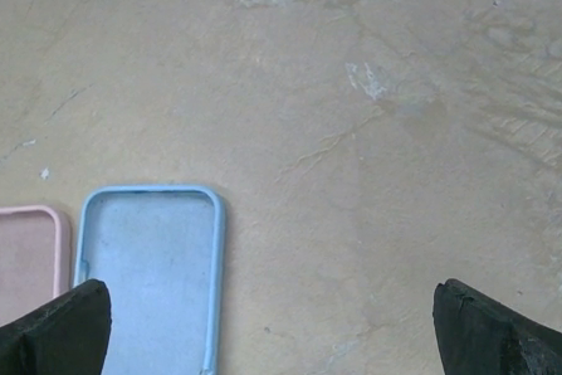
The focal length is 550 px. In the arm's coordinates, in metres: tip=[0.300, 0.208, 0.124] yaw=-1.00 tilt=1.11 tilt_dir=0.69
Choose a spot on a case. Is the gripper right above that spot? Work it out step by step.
Case: pixel (151, 229)
Where the gripper would land: (331, 313)
Offset right in the picture: about -0.092 m
Offset up in the picture: about 0.044 m
Picture right, in the arm's axes = (cos(yaw), sin(yaw)) = (cos(-1.00), sin(-1.00)) = (0.540, -0.841)
Picture up, in the arm's axes = (-sin(yaw), cos(yaw)) = (0.841, 0.540)
Move = offset right * picture right + offset up * picture up = -0.092 * (0.540, -0.841) + 0.044 * (0.841, 0.540) = (-0.013, 0.101) m
Target = tip + move = (0.300, 0.208) + (-0.013, 0.101) = (0.287, 0.309) m
Length of the move = sqrt((-0.013)^2 + 0.101^2) = 0.102 m
Lined up (within 0.02 m)? 0.102 >= 0.02, so no
